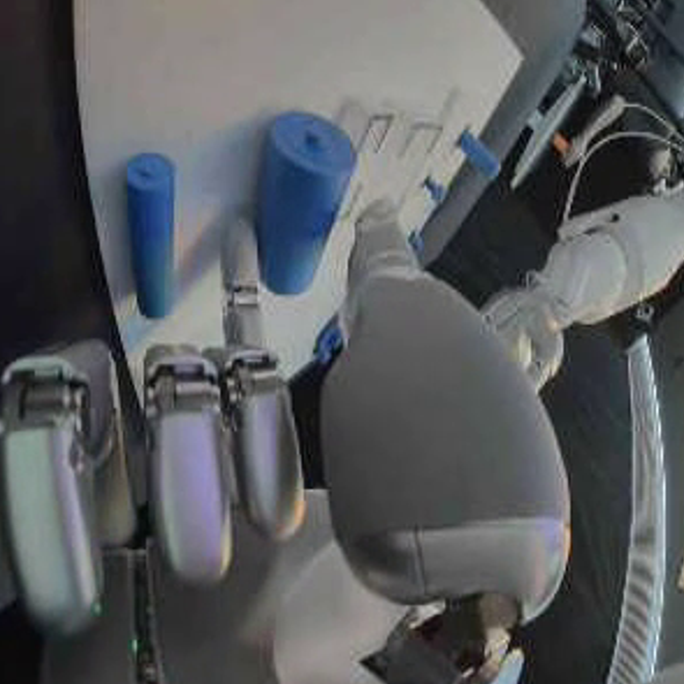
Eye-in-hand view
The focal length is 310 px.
In camera coordinates, the spot at (216, 10) has a depth of 5.9 cm.
Measured from the camera, the spot at (221, 91) is 7.8 cm away.
The camera depth at the spot at (309, 47) is 8.9 cm.
The camera depth at the spot at (112, 277) is 9.1 cm.
The spot at (246, 114) lies at roughly 9.1 cm from the camera.
